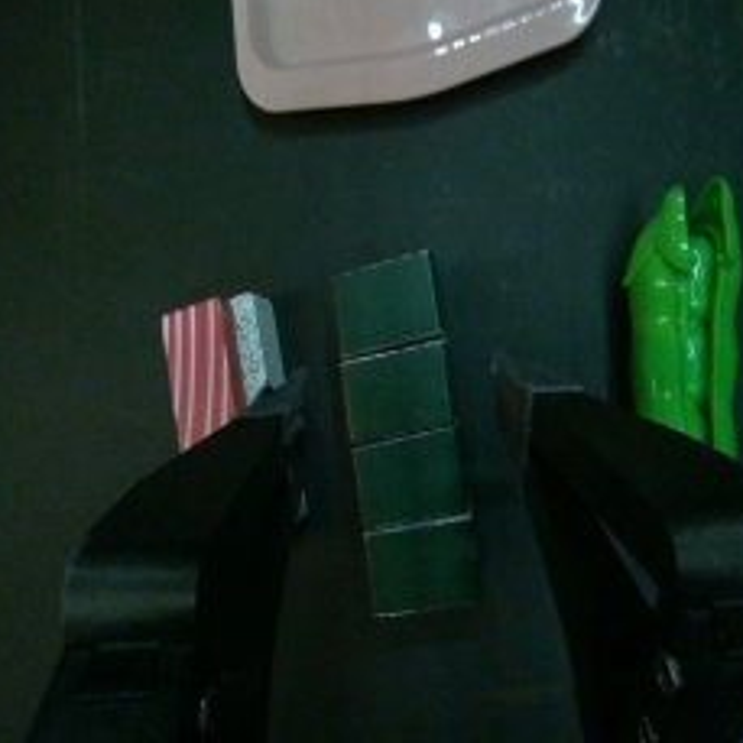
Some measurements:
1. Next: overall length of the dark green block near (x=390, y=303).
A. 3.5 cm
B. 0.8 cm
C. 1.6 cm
A
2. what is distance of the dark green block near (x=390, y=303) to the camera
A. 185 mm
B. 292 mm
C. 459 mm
A
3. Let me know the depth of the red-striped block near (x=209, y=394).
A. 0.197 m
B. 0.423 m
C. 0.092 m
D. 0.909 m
A
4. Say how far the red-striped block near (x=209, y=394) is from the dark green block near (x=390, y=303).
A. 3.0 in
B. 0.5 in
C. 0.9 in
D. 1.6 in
A
